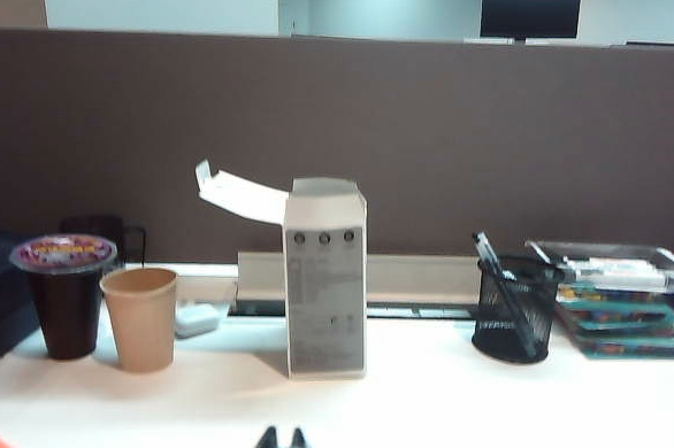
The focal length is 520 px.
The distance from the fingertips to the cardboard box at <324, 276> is 0.400 meters.
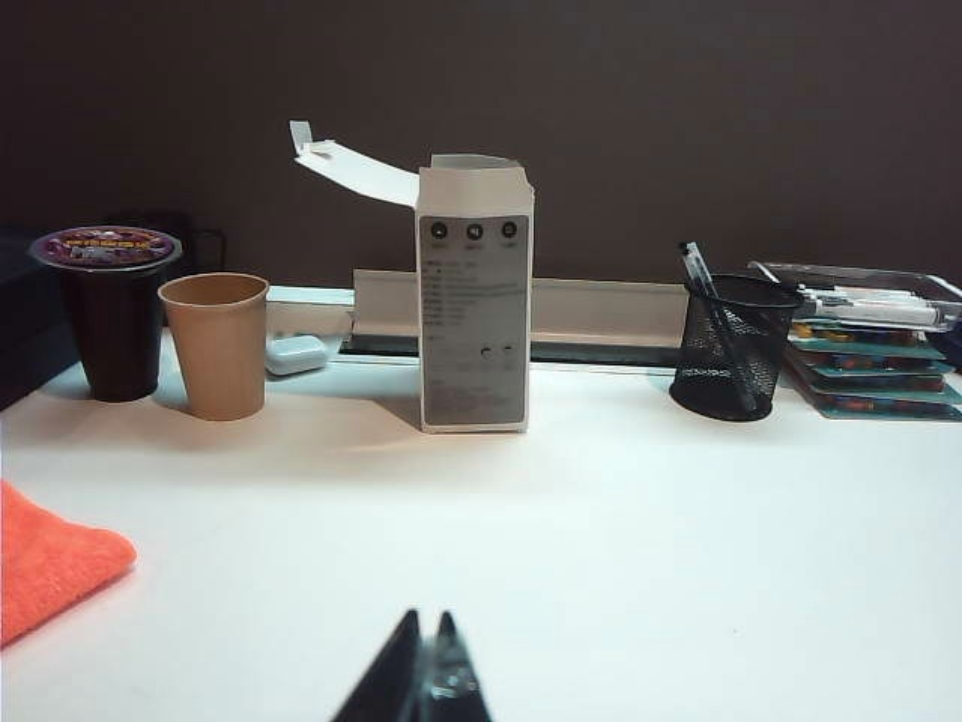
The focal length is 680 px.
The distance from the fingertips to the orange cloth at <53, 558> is 0.327 meters.
